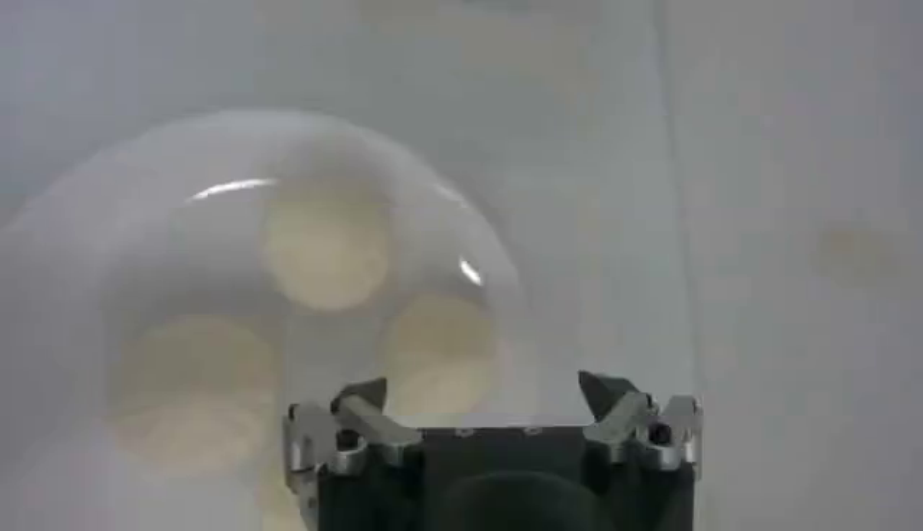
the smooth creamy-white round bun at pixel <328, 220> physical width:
7.9 cm
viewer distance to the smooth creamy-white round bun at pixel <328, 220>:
29.8 cm
